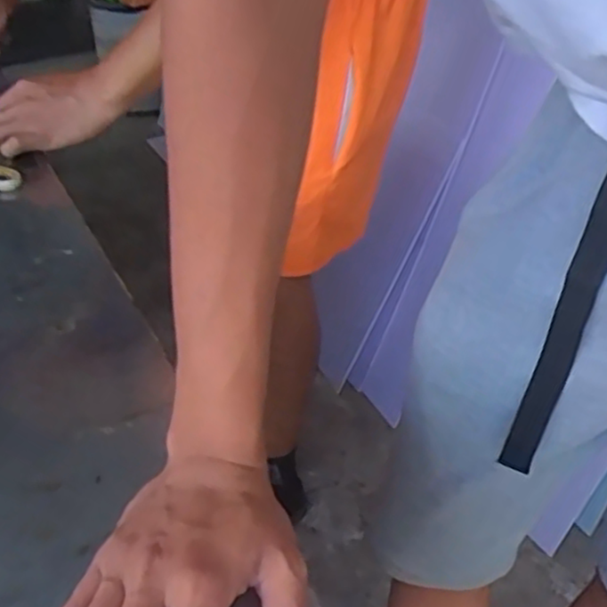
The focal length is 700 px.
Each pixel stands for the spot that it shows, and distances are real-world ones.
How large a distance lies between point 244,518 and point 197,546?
0.085 feet

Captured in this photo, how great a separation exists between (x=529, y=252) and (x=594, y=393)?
0.391 feet

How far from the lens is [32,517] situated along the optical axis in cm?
36.5

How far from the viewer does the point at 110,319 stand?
1.691 feet

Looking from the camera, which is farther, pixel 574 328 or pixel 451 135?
pixel 451 135

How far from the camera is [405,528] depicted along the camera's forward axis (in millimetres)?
613

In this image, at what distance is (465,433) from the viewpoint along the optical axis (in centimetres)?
58.8

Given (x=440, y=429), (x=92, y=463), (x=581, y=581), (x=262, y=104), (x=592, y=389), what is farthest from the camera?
(x=581, y=581)

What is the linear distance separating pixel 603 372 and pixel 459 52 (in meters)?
0.974

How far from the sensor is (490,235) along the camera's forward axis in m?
0.541

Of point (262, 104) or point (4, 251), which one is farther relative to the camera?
point (4, 251)

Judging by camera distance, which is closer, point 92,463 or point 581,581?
point 92,463

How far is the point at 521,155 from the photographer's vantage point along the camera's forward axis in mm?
540

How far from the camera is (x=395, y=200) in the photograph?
1425mm

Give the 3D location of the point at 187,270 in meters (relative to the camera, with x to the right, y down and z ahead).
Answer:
(-0.054, -0.015, 0.325)

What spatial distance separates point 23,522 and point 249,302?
17.7 cm

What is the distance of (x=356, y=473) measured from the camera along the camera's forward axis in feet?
4.809

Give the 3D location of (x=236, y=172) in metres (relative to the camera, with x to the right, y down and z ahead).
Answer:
(-0.029, -0.054, 0.295)

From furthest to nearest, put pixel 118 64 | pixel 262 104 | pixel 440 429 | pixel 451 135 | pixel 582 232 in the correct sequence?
pixel 451 135 > pixel 118 64 > pixel 440 429 > pixel 582 232 > pixel 262 104

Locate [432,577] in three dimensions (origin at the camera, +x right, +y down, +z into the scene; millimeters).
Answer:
(118, 253, 642)

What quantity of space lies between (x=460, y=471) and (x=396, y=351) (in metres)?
0.918

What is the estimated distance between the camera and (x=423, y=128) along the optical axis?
1386mm

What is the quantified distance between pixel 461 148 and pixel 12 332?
1051 mm
